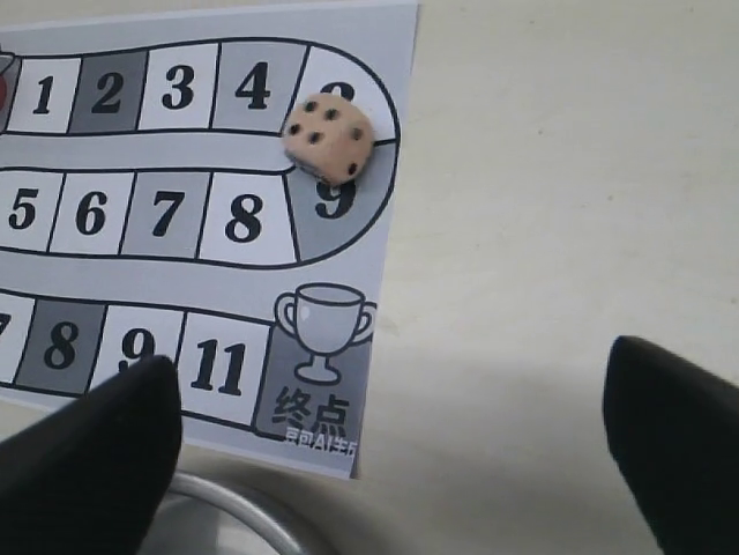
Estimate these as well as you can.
Input: So the gripper opens to 1.9 cm. Is the beige die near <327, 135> too wide for it? Reply YES or NO.
Output: YES
Input: Should the board near <165, 231> go down or up in the frame in order to reach the beige die?
Output: up
Input: in this photo, which way does the board near <165, 231> have to slide to end up at the beige die: right or left?
Output: right
